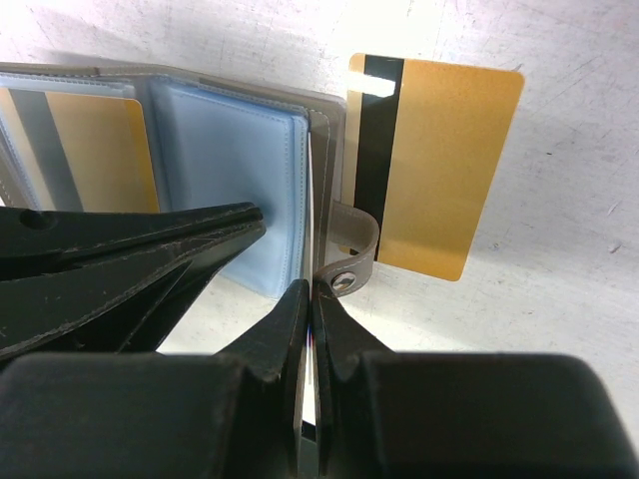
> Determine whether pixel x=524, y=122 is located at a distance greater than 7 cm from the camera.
yes
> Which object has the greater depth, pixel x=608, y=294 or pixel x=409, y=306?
pixel x=409, y=306
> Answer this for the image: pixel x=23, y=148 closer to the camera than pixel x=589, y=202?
no
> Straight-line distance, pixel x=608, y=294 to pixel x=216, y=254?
about 15 cm
